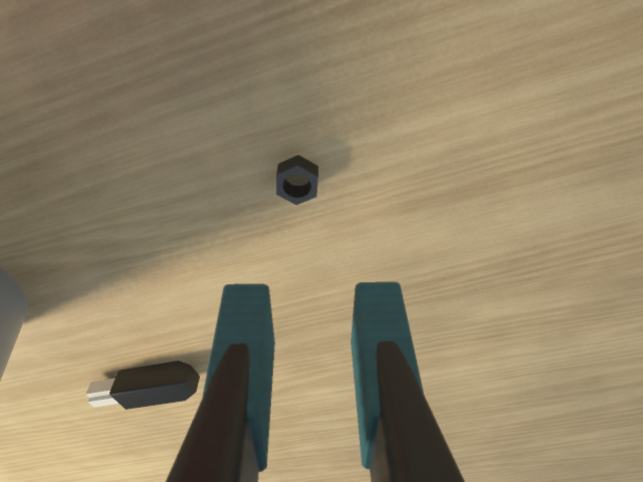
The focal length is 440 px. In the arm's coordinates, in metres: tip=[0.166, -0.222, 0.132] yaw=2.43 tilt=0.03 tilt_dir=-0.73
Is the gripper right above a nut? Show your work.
Nut: at (293, 190)
Where the gripper would land: (316, 150)
Gap right in the image ≈ -0.007 m
Gap up in the image ≈ -0.013 m
Image right, in the arm's axes = (cos(yaw), sin(yaw)) = (cos(2.43), sin(2.43)) = (-0.757, 0.653)
Image up, in the arm's axes = (-sin(yaw), cos(yaw)) = (-0.653, -0.757)
Move = gap right · image right + gap up · image up = -0.007 · (-0.757, 0.653) + (-0.013) · (-0.653, -0.757) = (0.014, 0.005) m
Goal = tip + move = (0.166, -0.222) + (0.014, 0.005) = (0.180, -0.217) m
Length of the move = √(0.014² + 0.005²) = 0.015 m
Lined up (within 0.02 m)? 0.015 < 0.02, so yes
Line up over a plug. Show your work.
Plug: at (146, 386)
Where the gripper would land: (316, 150)
Gap right in the image ≈ -0.079 m
Gap up in the image ≈ -0.115 m
Image right, in the arm's axes = (cos(yaw), sin(yaw)) = (cos(2.43), sin(2.43)) = (-0.757, 0.653)
Image up, in the arm's axes = (-sin(yaw), cos(yaw)) = (-0.653, -0.757)
Move = gap right · image right + gap up · image up = -0.079 · (-0.757, 0.653) + (-0.115) · (-0.653, -0.757) = (0.135, 0.035) m
Goal = tip + move = (0.166, -0.222) + (0.135, 0.035) = (0.301, -0.187) m
Length of the move = √(0.135² + 0.035²) = 0.139 m
Lined up already (within 0.02 m)? 0.139 ≥ 0.02, so no
